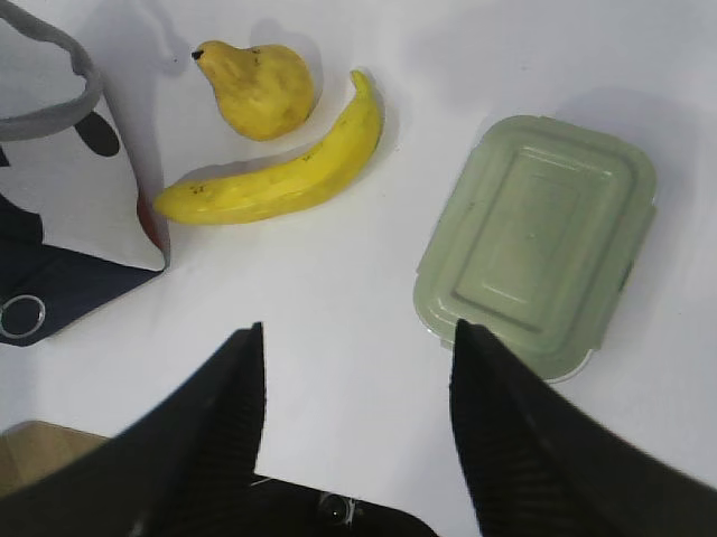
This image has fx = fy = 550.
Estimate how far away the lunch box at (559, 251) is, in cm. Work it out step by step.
Real span ≈ 10.8 cm
Edges: (445, 204), (627, 279)
Apparent span = sqrt((627 - 445)^2 + (279 - 204)^2) = 197 px
Distance from the camera = focal length * real span / apparent span = 550 * 10.8 / 197 = 30.2 cm
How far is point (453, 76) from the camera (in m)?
0.414
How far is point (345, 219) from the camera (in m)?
0.416
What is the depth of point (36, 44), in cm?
38.3
